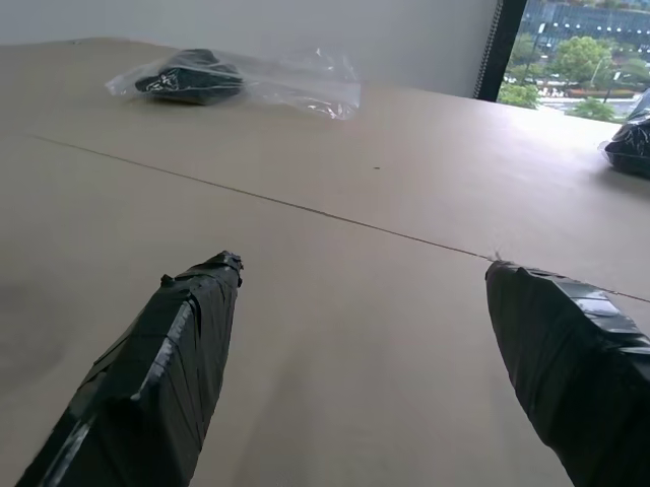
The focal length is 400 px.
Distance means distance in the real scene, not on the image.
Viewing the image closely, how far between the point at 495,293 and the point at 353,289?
0.094 meters

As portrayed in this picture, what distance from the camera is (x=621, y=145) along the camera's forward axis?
1.124 feet

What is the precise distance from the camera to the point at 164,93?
0.383 m

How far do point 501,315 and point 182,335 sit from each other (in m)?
0.070

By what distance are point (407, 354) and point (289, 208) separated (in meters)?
0.123

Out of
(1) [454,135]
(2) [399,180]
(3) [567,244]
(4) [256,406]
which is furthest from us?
(1) [454,135]

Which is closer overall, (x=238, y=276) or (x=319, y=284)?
(x=238, y=276)

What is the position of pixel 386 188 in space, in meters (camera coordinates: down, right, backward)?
(-0.040, 0.046, -0.281)

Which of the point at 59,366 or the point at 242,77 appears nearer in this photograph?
the point at 59,366

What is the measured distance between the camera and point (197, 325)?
0.071 m

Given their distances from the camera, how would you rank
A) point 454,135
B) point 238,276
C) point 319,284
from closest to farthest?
1. point 238,276
2. point 319,284
3. point 454,135

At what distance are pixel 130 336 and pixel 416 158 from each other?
30.5 cm

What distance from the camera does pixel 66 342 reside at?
5.74 inches

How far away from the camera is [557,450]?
0.232 ft

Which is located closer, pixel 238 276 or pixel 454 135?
pixel 238 276

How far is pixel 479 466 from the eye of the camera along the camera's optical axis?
0.114 metres

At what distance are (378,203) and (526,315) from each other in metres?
0.187

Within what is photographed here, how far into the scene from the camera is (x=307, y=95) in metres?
0.407

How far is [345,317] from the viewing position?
0.170 metres

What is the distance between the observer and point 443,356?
0.156 metres

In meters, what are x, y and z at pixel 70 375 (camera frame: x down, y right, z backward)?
(0.044, -0.085, -0.135)

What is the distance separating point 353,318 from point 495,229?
0.128m

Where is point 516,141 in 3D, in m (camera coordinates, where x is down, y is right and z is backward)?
(-0.103, 0.195, -0.395)
